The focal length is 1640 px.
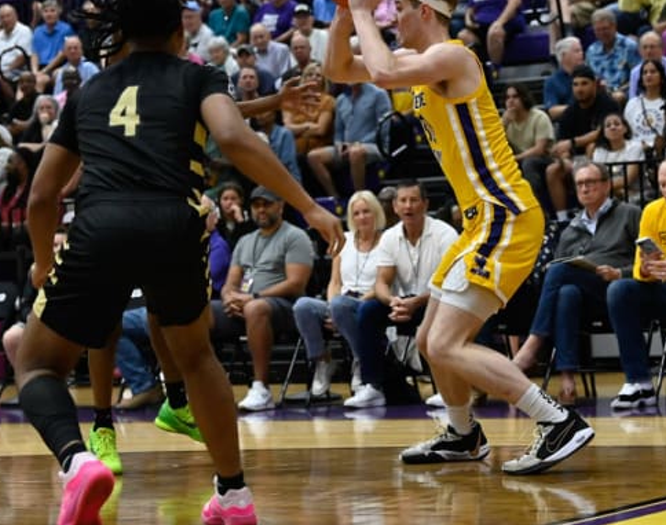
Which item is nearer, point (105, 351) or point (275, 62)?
point (105, 351)

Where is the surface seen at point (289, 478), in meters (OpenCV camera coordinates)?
(-0.17, 0.87, 6.60)

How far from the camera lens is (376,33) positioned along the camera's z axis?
6151 mm

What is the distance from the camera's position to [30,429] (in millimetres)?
9940

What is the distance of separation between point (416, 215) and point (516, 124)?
266 centimetres

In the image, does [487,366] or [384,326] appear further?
[384,326]

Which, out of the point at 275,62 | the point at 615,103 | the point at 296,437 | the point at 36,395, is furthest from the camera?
the point at 275,62

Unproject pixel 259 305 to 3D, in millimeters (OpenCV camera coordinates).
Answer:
(-498, 293, 11127)

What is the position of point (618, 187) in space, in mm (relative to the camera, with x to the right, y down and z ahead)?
(2106, -553, 12037)

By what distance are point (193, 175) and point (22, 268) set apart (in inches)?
347

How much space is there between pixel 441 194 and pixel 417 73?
26.2ft

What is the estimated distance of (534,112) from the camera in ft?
42.2

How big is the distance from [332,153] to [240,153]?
893cm

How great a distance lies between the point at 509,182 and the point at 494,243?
26cm

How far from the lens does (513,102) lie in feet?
42.4

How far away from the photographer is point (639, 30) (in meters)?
14.8

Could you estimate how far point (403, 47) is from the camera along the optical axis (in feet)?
22.9

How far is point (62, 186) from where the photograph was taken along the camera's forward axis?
5.32 m

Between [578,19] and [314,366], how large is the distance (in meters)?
5.70

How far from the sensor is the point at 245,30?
17.2 meters

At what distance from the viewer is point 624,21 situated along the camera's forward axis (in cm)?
1486

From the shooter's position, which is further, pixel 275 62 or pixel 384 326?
pixel 275 62

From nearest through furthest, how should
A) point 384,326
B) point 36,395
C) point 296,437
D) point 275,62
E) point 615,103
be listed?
point 36,395 < point 296,437 < point 384,326 < point 615,103 < point 275,62
